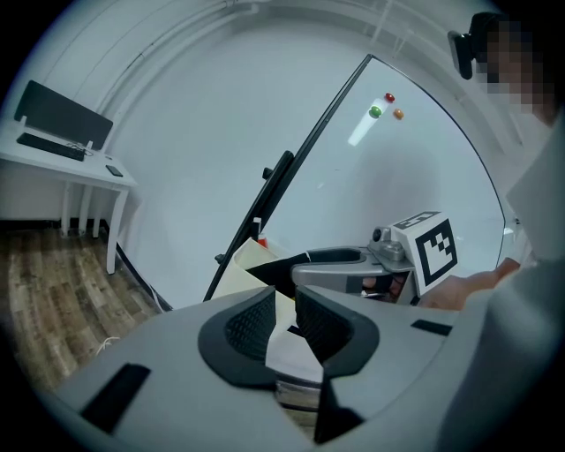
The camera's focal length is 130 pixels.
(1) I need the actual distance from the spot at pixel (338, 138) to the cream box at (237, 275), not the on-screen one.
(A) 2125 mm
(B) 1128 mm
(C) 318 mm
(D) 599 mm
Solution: (C)
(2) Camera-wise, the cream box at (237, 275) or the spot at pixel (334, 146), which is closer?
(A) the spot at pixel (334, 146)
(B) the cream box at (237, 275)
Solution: (B)
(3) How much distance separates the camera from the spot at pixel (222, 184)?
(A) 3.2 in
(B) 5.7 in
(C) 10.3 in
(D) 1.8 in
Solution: (C)
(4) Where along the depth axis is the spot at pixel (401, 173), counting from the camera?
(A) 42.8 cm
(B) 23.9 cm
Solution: (B)
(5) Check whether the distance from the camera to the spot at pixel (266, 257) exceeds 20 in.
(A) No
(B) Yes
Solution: (A)
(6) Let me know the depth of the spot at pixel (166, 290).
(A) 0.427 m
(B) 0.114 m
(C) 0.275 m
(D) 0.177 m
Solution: (C)
